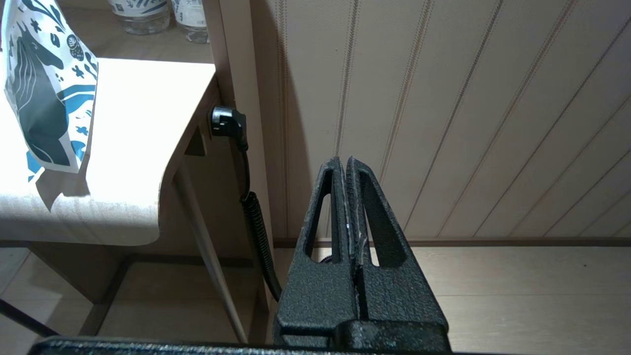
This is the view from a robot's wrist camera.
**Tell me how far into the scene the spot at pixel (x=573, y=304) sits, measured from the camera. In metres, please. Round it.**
0.95 metres, roughly.

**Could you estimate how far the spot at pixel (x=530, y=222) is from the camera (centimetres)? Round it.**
97 centimetres or so.

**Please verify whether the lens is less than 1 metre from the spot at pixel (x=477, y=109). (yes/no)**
yes

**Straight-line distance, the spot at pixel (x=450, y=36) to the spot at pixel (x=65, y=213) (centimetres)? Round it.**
Around 56 centimetres, point to point.

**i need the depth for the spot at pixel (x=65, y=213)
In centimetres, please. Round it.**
Looks like 26 centimetres.

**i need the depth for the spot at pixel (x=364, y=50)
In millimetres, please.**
The depth is 523 millimetres.

